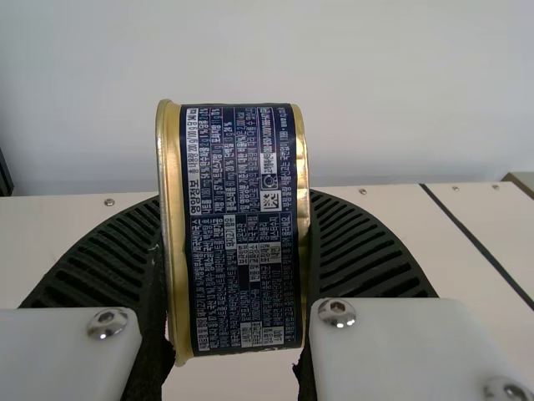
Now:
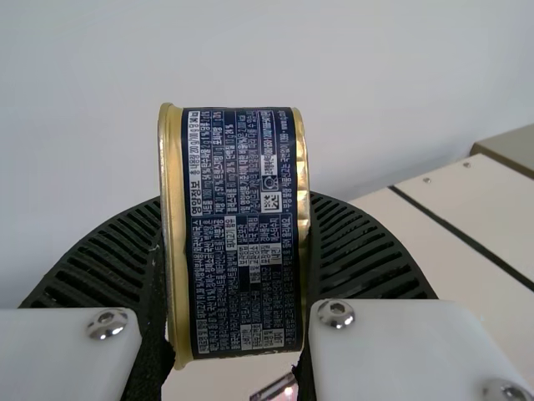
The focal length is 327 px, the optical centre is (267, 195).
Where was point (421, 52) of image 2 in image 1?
[483, 71]
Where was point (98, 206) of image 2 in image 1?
hidden
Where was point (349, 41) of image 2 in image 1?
[423, 45]
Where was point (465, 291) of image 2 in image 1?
[464, 281]
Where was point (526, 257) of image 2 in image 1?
[526, 272]
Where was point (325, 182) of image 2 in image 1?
[366, 166]
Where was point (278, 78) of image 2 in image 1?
[356, 62]
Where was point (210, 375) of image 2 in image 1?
hidden
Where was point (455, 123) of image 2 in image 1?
[496, 146]
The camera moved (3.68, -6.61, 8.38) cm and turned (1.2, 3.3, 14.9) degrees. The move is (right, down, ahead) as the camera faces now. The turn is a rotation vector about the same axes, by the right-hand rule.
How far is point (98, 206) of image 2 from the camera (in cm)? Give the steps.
Same point in image 1: hidden, so can't triangulate
Estimated depth ~ 39.4 cm
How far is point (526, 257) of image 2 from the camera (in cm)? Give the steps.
Same point in image 1: (526, 272)
Lens distortion: small
Corrected for the turn = (526, 272) rotated by (-1.2, -3.3, -14.9) degrees = (509, 211)
Shift in y = 211 - 257 = -46 px
Pixels from centre = 211 - 195 = 16 px
Depth = (focal length * move down - pixels from centre * move ahead) / shift = (327 * (-6.61) - 16 * 8.38) / (-46) = (-2161.47 - 134.08) / (-46) = -2295.55 / (-46) = 49.9 cm
